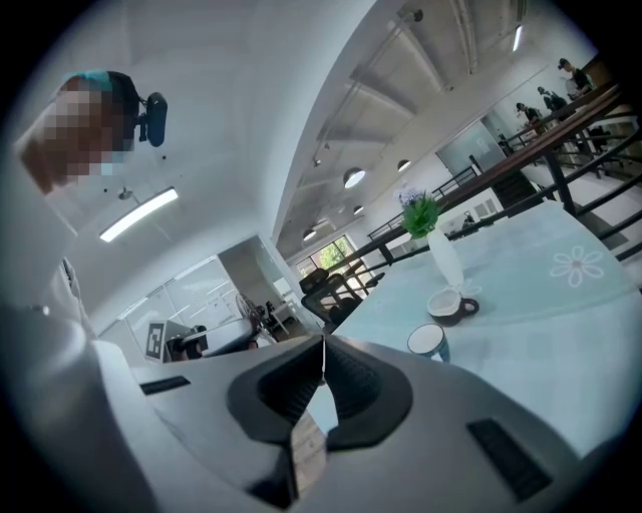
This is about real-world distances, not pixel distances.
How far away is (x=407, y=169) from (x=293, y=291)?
5.814 metres

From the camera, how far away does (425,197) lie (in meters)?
0.386

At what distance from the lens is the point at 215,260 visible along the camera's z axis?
8.060 ft

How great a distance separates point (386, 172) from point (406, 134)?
5.144ft

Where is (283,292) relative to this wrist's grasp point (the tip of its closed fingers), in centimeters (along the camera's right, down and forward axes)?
(-100.3, 76.1, 356.0)

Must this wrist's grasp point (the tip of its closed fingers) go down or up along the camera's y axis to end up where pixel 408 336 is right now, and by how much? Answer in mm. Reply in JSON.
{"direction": "down", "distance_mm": 180}

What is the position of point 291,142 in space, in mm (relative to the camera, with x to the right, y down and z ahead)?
(-329, -1188, 1298)

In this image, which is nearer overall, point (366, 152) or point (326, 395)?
point (326, 395)

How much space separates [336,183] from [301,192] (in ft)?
4.703

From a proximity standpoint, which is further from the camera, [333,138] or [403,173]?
[403,173]

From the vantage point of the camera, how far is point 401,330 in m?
0.444

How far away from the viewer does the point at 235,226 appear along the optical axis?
2.747m

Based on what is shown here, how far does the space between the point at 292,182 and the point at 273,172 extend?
1.137 ft

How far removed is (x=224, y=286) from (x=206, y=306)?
476 millimetres

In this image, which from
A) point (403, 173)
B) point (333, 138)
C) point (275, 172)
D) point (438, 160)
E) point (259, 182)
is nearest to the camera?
point (275, 172)

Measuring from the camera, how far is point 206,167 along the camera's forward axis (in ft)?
6.705

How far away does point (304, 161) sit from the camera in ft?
5.041

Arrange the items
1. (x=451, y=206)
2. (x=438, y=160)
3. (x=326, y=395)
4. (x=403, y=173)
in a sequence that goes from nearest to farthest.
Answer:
(x=326, y=395)
(x=451, y=206)
(x=438, y=160)
(x=403, y=173)

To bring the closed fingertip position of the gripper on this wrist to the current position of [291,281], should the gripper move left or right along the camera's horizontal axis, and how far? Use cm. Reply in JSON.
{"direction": "left", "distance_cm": 63.2}

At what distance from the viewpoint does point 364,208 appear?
6.588 m

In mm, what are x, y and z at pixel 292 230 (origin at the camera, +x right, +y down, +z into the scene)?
(-1127, -1028, 5313)

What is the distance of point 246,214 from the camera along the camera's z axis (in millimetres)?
2903

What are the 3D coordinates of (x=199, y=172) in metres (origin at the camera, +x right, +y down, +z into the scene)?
(-2.218, -1.547, 2.026)

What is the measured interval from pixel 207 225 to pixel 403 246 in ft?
17.769

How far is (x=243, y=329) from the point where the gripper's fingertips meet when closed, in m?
0.120

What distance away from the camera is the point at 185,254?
224.2 centimetres

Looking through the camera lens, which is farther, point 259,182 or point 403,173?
point 403,173
